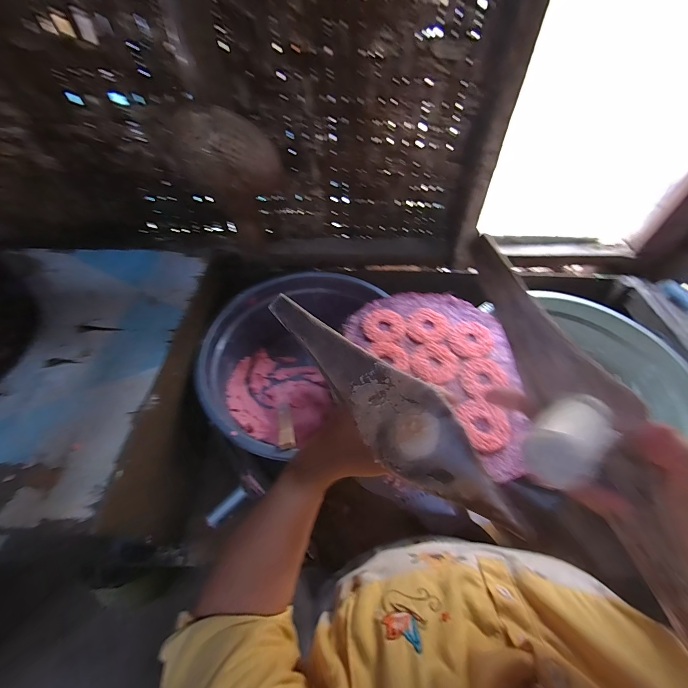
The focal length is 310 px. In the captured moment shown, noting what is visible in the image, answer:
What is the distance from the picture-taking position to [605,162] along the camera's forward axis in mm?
1010

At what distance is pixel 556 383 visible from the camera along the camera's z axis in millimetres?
232

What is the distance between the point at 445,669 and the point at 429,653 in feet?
0.042

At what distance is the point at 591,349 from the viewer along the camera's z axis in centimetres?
67.3

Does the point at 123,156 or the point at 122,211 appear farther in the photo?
the point at 122,211

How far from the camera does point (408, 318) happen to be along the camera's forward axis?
1.996 ft

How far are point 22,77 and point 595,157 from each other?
151.5 cm

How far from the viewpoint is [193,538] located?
1.780 feet

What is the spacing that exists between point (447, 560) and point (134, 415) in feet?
1.405

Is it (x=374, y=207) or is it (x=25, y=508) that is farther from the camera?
(x=374, y=207)

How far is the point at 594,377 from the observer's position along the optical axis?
214 millimetres

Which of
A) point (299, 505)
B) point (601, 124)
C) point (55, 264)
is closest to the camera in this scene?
point (299, 505)

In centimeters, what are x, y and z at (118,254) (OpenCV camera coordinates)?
(-48.3, -19.1, 65.8)

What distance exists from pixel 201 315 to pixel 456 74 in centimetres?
66.2

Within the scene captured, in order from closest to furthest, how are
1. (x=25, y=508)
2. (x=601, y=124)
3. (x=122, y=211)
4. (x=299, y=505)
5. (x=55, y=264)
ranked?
(x=299, y=505), (x=25, y=508), (x=55, y=264), (x=122, y=211), (x=601, y=124)

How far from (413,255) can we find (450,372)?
0.475 meters

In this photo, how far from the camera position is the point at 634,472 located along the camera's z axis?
20.4cm

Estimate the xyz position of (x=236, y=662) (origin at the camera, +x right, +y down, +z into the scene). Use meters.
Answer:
(-0.076, 0.224, 0.216)

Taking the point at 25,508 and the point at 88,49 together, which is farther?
the point at 88,49

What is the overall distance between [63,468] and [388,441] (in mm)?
437

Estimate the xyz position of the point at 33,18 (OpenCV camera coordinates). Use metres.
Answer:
(-0.511, -0.536, 0.506)

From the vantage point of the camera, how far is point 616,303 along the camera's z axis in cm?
71.8

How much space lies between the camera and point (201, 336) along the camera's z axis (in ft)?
1.938
